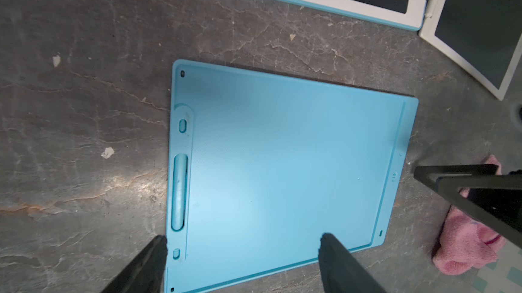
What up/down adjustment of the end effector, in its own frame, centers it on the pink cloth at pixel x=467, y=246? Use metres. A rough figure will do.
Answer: down 0.20 metres
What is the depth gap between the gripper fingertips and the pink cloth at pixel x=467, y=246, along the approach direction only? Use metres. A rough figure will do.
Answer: 0.15 metres
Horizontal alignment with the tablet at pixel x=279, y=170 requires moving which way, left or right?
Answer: right
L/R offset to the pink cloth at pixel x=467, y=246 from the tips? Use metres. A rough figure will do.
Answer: right 0.36 metres
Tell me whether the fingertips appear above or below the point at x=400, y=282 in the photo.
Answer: above
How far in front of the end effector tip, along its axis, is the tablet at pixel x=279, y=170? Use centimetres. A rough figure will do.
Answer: 10 centimetres
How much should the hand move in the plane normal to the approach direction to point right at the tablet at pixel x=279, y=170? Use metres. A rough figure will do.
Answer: right 0.04 metres; down 0.03 metres
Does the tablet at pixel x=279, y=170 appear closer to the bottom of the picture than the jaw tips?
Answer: no
